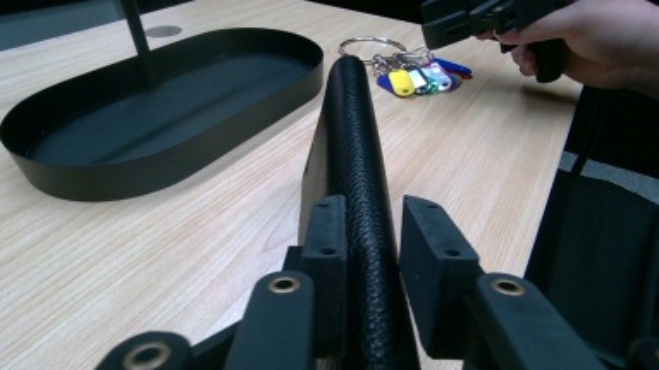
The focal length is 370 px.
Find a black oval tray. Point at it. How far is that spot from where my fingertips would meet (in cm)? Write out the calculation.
Where the fingertips would meet: at (369, 231), depth ≈ 11.4 cm
Black oval tray: at (112, 133), depth ≈ 31.7 cm
Forward = object depth − fingertip depth = 31.7 − 11.4 = 20.3 cm
Right of the fingertips ≈ -20.2 cm
Down from the fingertips ≈ -7.0 cm
Straight-line distance = √(forward² + right² + down²) = √(20.3² + (-20.2)² + (-7.0)²) = 29.5 cm
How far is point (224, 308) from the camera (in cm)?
19.9
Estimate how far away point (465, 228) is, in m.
0.250
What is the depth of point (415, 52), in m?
0.451
